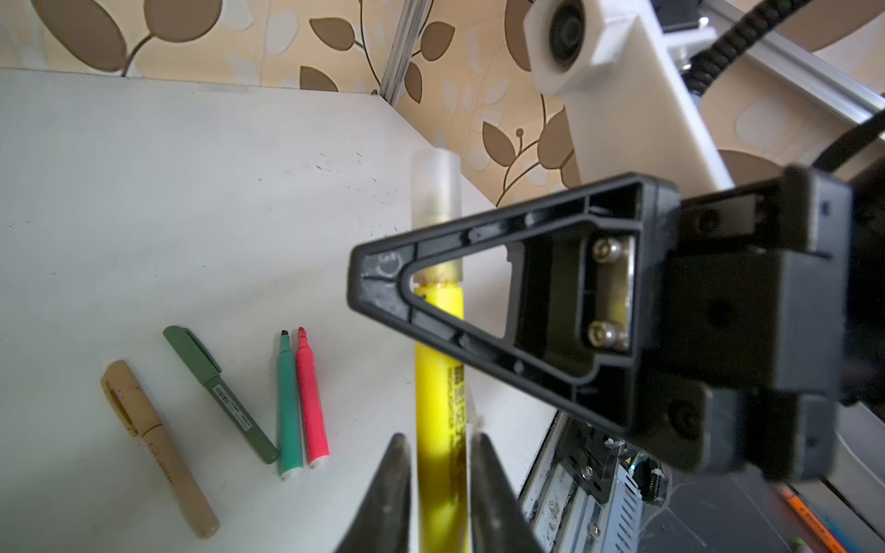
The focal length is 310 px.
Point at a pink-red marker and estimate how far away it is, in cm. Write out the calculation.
Location: (310, 406)
Edges: (301, 327), (319, 458)
Apparent size = √((319 - 301)² + (458 - 327)²) = 132 px
True size ≈ 11.3 cm
Distance = focal length × true size / apparent size = 310 × 11.3 / 132 = 26.5 cm
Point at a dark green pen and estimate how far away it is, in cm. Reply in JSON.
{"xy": [220, 392], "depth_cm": 24.4}
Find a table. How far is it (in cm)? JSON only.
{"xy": [191, 192], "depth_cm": 35.7}
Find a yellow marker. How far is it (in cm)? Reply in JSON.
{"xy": [438, 392], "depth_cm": 8.8}
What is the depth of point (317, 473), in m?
0.248
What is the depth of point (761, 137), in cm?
45.9
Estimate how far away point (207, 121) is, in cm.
43.7
